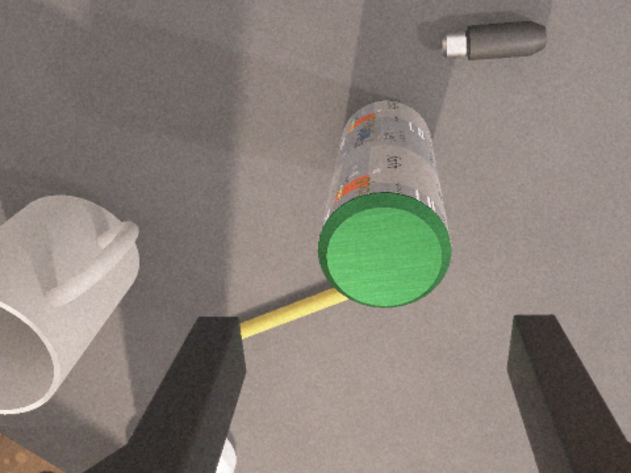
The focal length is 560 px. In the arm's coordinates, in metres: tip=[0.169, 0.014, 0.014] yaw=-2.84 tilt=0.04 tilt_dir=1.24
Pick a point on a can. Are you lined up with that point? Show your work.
Can: pixel (385, 210)
Spot straight below the gripper: (381, 199)
Offset right in the picture: about 0.001 m
Offset up in the picture: about -0.003 m
Picture right, in the arm's axes = (cos(yaw), sin(yaw)) = (cos(-2.84), sin(-2.84)) = (-0.955, -0.297)
Picture up, in the arm's axes = (-sin(yaw), cos(yaw)) = (0.297, -0.955)
Move = offset right * picture right + offset up * picture up = 0.001 * (-0.955, -0.297) + (-0.003) * (0.297, -0.955) = (-0.002, 0.003) m
Target = tip + move = (0.169, 0.014) + (-0.002, 0.003) = (0.167, 0.017) m
Distance to move = sqrt((-0.002)^2 + 0.003^2) = 0.004 m
Lined up (within 0.02 m)? 0.004 < 0.02, so yes
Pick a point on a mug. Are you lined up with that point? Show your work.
Mug: pixel (30, 291)
Spot straight below the gripper: (381, 199)
Offset right in the picture: about -0.178 m
Offset up in the picture: about -0.073 m
Picture right, in the arm's axes = (cos(yaw), sin(yaw)) = (cos(-2.84), sin(-2.84)) = (-0.955, -0.297)
Picture up, in the arm's axes = (-sin(yaw), cos(yaw)) = (0.297, -0.955)
Move = offset right * picture right + offset up * picture up = -0.178 * (-0.955, -0.297) + (-0.073) * (0.297, -0.955) = (0.148, 0.123) m
Target = tip + move = (0.169, 0.014) + (0.148, 0.123) = (0.317, 0.137) m
Distance to move = sqrt(0.148^2 + 0.123^2) = 0.192 m
Lined up (within 0.02 m)? 0.192 >= 0.02, so no
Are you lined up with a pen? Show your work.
Pen: pixel (291, 312)
Spot straight below the gripper: (381, 199)
Offset right in the picture: about -0.064 m
Offset up in the picture: about -0.144 m
Picture right, in the arm's axes = (cos(yaw), sin(yaw)) = (cos(-2.84), sin(-2.84)) = (-0.955, -0.297)
Picture up, in the arm's axes = (-sin(yaw), cos(yaw)) = (0.297, -0.955)
Move = offset right * picture right + offset up * picture up = -0.064 * (-0.955, -0.297) + (-0.144) * (0.297, -0.955) = (0.018, 0.157) m
Target = tip + move = (0.169, 0.014) + (0.018, 0.157) = (0.187, 0.171) m
Distance to move = sqrt(0.018^2 + 0.157^2) = 0.158 m
Lined up (within 0.02 m)? 0.158 >= 0.02, so no
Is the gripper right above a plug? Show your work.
Plug: pixel (494, 41)
Spot straight below the gripper: (381, 199)
Offset right in the picture: about 0.056 m
Offset up in the picture: about 0.036 m
Picture right, in the arm's axes = (cos(yaw), sin(yaw)) = (cos(-2.84), sin(-2.84)) = (-0.955, -0.297)
Picture up, in the arm's axes = (-sin(yaw), cos(yaw)) = (0.297, -0.955)
Move = offset right * picture right + offset up * picture up = 0.056 * (-0.955, -0.297) + 0.036 * (0.297, -0.955) = (-0.043, -0.051) m
Target = tip + move = (0.169, 0.014) + (-0.043, -0.051) = (0.126, -0.037) m
Distance to move = sqrt((-0.043)^2 + (-0.051)^2) = 0.067 m
Lined up (within 0.02 m)? 0.067 >= 0.02, so no
